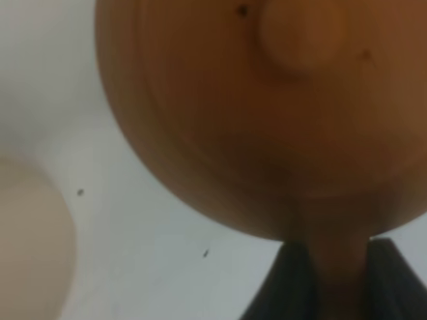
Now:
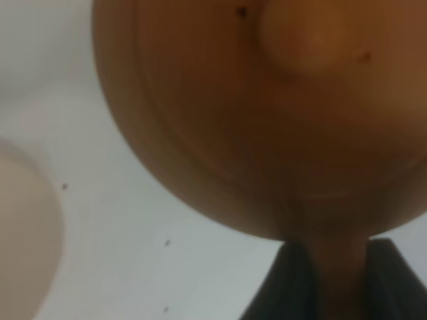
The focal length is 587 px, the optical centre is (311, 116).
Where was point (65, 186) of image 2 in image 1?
[80, 191]
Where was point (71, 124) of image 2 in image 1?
[80, 127]
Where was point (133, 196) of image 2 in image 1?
[160, 204]
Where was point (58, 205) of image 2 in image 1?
[76, 211]
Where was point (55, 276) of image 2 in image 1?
[81, 286]
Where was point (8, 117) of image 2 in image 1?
[7, 119]
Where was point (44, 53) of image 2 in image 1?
[40, 54]
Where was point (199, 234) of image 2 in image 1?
[242, 246]
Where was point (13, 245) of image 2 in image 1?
[29, 251]
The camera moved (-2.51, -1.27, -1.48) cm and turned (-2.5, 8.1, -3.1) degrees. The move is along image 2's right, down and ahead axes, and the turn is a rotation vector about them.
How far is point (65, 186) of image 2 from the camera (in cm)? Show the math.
Same point in image 1: (80, 191)
Lens distortion: small
Without the rotation = (80, 191) rotated by (2.5, -8.1, 3.1) degrees = (-24, 154)
Disparity in x = -24 - 65 = -89 px
Pixels from centre = -24 - 311 = -335 px
Depth = (focal length * move right - pixels from centre * move ahead) / disparity = (587 * (-2.51) - (-335) * (-1.48)) / (-89) = (-1473.37 - 495.8) / (-89) = -1969.17 / (-89) = 22.1 cm
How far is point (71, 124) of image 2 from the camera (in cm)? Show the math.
Same point in image 1: (80, 127)
Lens distortion: small
Without the rotation = (80, 127) rotated by (2.5, -8.1, 3.1) degrees = (-22, 85)
Disparity in x = -22 - 71 = -93 px
Pixels from centre = -22 - 311 = -333 px
Depth = (focal length * move right - pixels from centre * move ahead) / disparity = (587 * (-2.51) - (-333) * (-1.48)) / (-93) = (-1473.37 - 492.84) / (-93) = -1966.21 / (-93) = 21.1 cm
